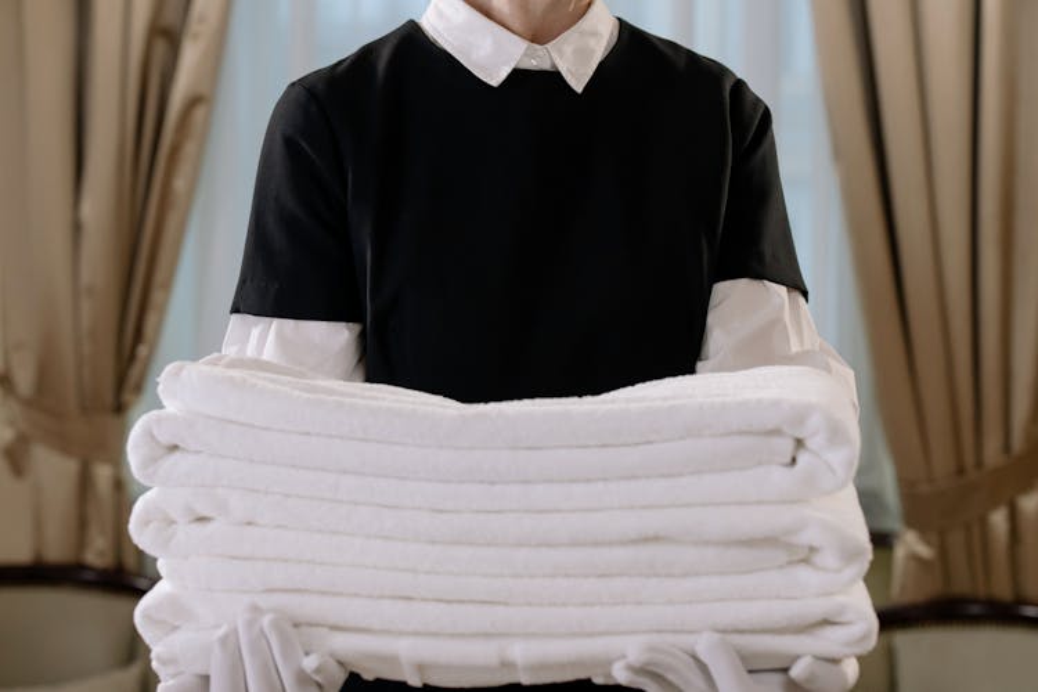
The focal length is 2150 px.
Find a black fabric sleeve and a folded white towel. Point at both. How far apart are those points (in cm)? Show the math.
Black fabric sleeve: at (299, 220), depth: about 183.5 cm
Folded white towel: at (606, 525), depth: about 144.5 cm
Gap in the image plane: about 33.4 cm
Depth gap = 183.5 - 144.5 = 39.0 cm
Distance = sqrt(gap in the image plane^2 + depth gap^2) = sqrt(33.4^2 + 39.0^2) = 51.3 cm
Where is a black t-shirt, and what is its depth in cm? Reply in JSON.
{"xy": [514, 213], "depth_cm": 187.0}
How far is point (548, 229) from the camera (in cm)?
187.3
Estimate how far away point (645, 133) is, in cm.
190.8
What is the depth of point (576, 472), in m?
1.446
